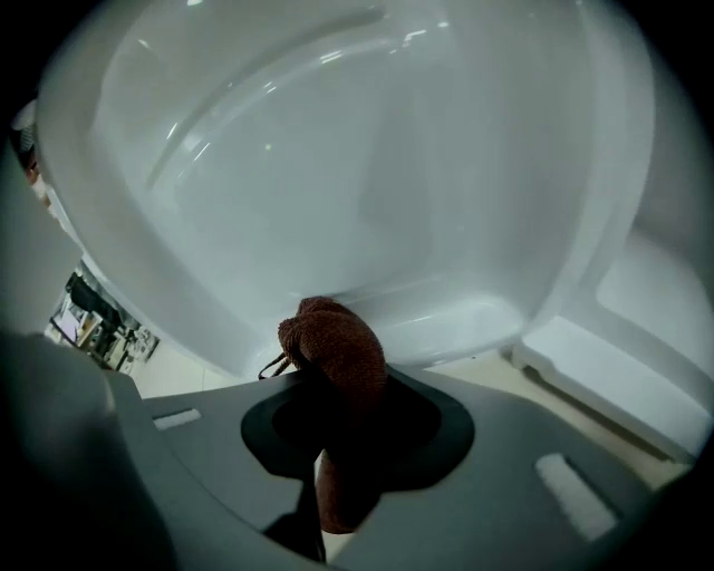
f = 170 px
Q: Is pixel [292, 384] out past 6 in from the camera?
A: no
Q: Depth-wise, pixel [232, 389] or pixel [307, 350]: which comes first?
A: pixel [232, 389]
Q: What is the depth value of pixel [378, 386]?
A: 3.2 in
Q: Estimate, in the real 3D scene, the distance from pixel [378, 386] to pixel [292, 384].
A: 1.8 in
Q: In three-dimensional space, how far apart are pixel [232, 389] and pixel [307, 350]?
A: 1.6 in
